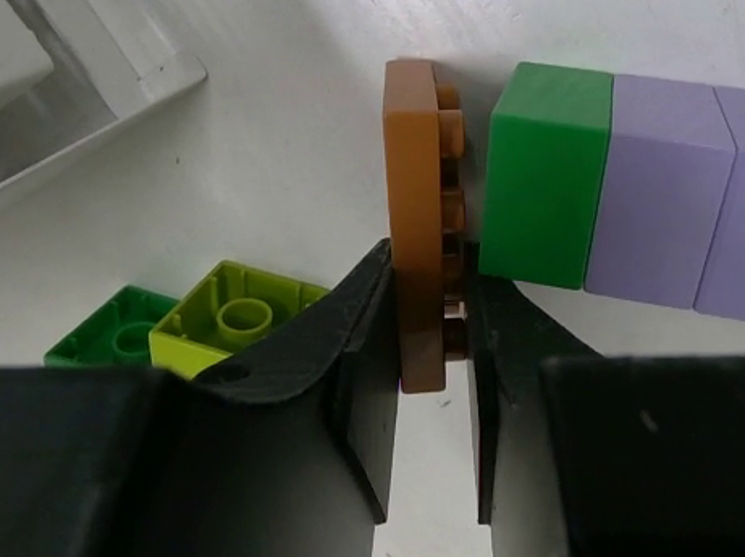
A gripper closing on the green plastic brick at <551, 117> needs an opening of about 19 mm.
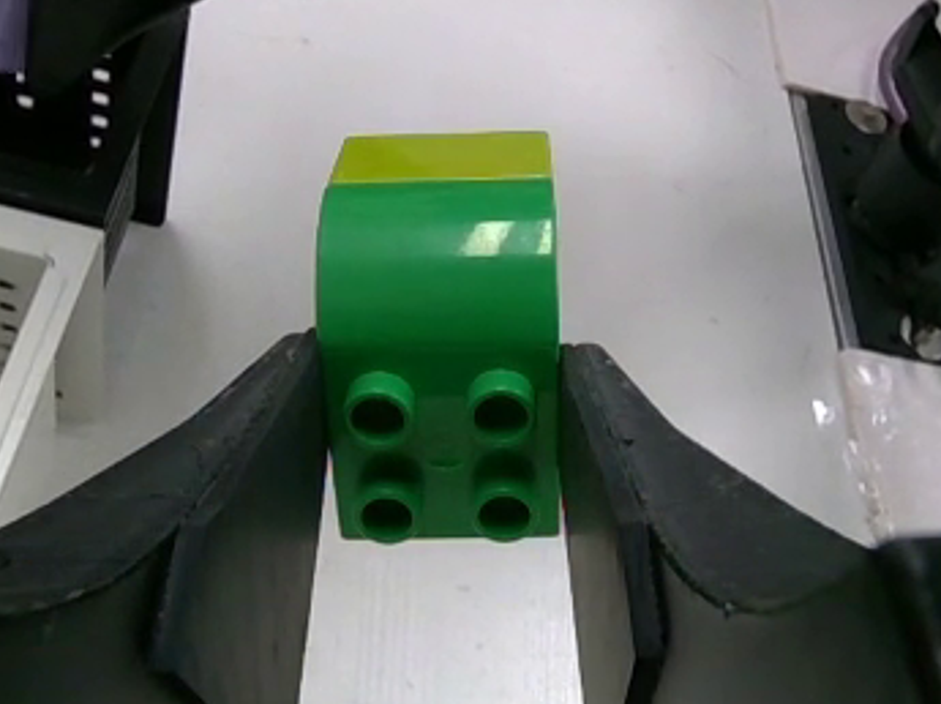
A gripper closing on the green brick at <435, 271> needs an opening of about 31 mm.
